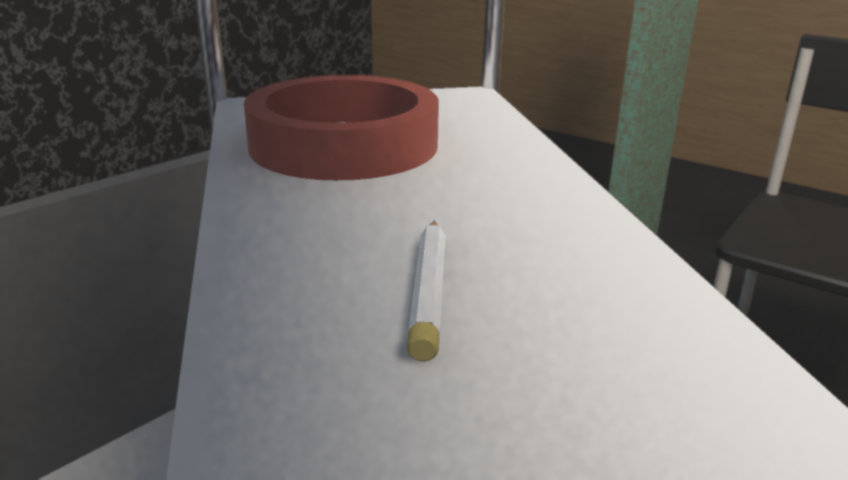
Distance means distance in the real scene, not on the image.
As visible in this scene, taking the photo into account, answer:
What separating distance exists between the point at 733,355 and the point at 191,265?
58.9 centimetres

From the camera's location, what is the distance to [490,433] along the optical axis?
0.18 m

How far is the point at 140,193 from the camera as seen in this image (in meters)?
0.65

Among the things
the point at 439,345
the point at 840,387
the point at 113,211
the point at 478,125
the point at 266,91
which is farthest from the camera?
the point at 840,387

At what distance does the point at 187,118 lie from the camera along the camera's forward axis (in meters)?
3.32

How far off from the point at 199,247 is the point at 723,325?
0.18m

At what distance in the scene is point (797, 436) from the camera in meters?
0.18

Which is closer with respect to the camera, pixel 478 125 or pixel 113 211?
pixel 478 125

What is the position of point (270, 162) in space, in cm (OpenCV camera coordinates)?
(-7.1, -3.6, 33.9)

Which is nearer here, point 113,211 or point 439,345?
point 439,345

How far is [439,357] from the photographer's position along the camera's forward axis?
0.697 feet

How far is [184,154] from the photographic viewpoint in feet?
10.98

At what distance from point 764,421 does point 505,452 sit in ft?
0.23

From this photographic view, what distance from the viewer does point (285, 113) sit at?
0.39 metres

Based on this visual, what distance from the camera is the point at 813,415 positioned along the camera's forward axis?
0.629 ft

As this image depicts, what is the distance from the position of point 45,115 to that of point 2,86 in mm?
189

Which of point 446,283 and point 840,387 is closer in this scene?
point 446,283

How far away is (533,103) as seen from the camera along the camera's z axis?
3.74m

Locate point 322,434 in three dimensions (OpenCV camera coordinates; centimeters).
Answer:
(-2.5, 4.9, 18.3)

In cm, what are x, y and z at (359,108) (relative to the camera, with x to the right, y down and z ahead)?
(-3.6, -7.3, 40.4)

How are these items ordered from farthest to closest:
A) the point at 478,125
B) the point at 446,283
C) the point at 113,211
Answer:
the point at 113,211 > the point at 478,125 > the point at 446,283

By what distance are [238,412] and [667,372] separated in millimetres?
119
